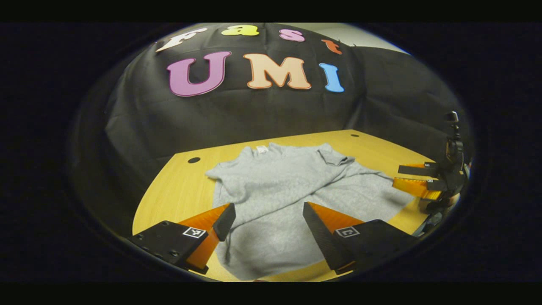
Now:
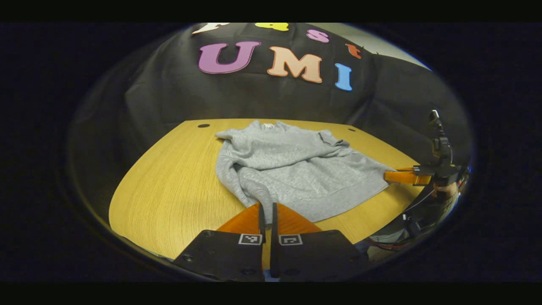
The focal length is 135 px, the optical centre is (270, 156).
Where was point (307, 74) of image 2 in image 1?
[293, 81]
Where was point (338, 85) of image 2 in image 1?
[328, 88]
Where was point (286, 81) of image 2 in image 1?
[271, 92]
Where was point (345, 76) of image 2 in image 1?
[333, 77]
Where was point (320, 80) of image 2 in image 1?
[308, 86]
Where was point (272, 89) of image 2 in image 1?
[257, 104]
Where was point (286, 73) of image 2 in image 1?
[269, 83]
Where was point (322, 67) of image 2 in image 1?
[306, 71]
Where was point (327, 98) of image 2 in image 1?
[320, 105]
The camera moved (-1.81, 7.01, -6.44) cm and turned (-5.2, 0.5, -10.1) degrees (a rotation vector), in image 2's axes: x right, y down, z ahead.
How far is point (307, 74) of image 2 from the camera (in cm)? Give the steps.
Same point in image 1: (293, 81)
Lens distortion: too large to triangulate
Depth: about 63.9 cm
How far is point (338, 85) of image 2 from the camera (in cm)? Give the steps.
Same point in image 1: (328, 88)
Lens distortion: too large to triangulate
Depth: about 68.3 cm
